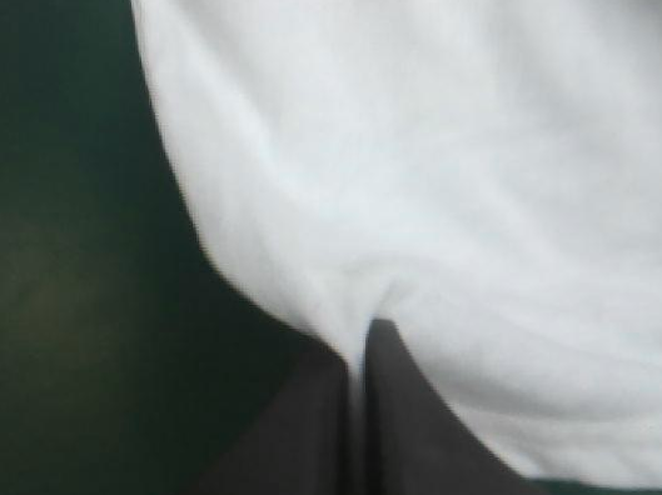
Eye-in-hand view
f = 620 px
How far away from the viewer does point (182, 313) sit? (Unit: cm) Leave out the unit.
17.0
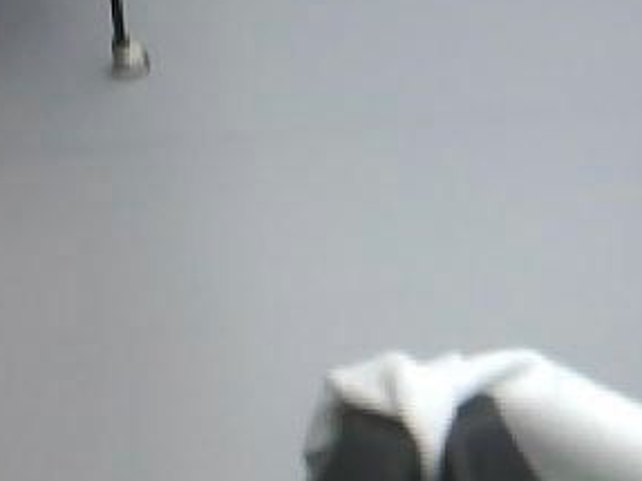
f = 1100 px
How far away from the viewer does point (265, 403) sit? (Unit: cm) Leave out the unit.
145.0
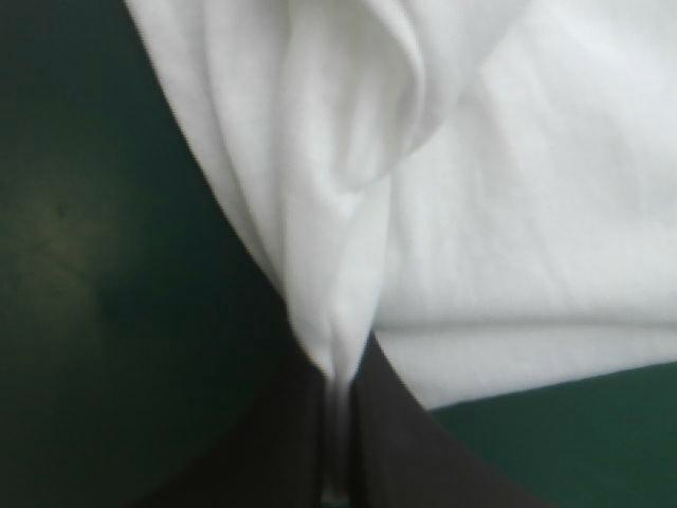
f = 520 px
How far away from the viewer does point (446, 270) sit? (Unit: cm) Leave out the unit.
11.3
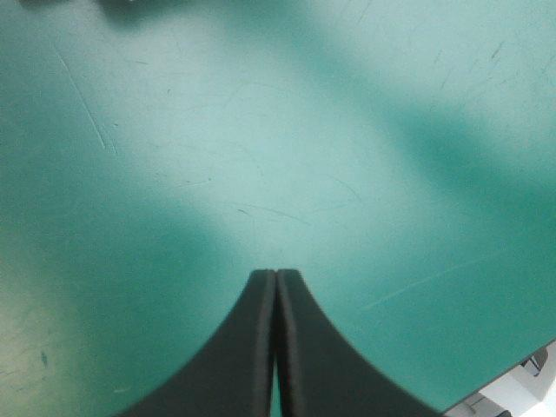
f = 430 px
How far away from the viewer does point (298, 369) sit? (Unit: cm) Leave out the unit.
7.1
